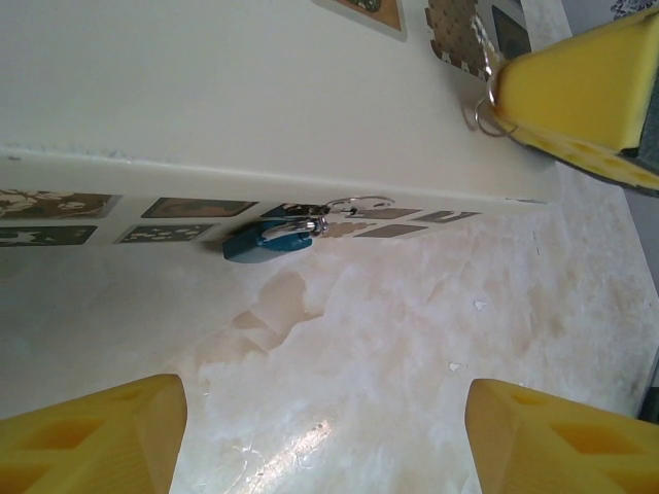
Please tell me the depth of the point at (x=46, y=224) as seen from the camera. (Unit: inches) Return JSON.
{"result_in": 4}
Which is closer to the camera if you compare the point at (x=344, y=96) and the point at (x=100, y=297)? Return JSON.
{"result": "point at (x=344, y=96)"}
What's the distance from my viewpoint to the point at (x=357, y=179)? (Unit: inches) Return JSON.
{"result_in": 4}
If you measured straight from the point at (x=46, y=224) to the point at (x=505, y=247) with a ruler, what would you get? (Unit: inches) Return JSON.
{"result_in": 12}
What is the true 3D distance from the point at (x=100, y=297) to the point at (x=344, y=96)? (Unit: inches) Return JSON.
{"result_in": 4}
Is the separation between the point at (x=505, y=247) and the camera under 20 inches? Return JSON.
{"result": true}
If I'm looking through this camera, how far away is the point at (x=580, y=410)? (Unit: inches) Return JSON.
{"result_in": 3}
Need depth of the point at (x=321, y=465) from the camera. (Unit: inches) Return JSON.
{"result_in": 7}
